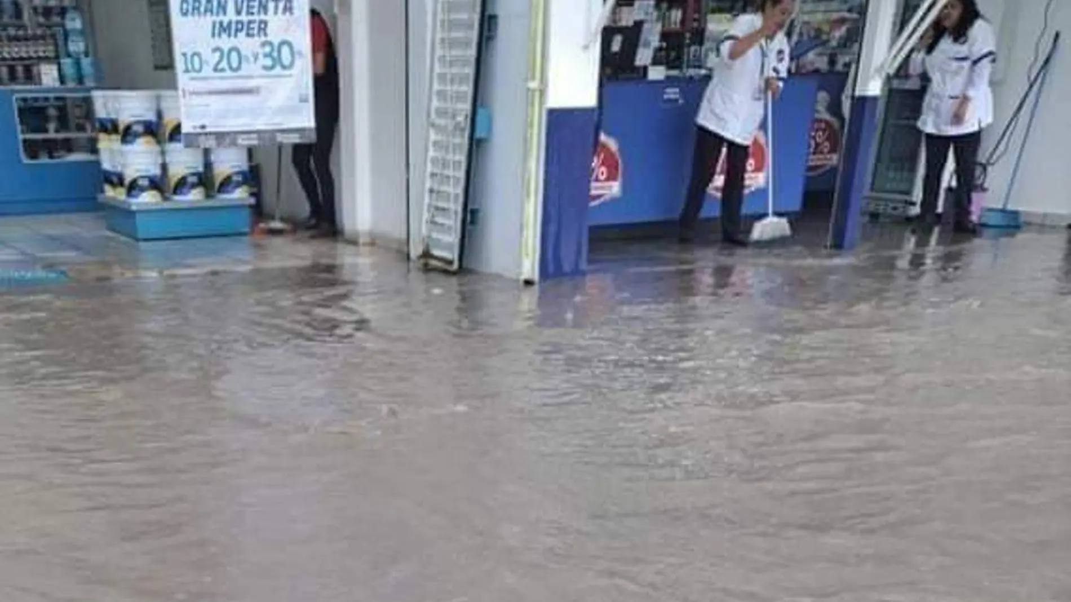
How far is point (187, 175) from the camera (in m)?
6.95
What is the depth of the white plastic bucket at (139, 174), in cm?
684.4
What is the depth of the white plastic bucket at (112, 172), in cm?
697.7
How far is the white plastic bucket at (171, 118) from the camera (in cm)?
685.2
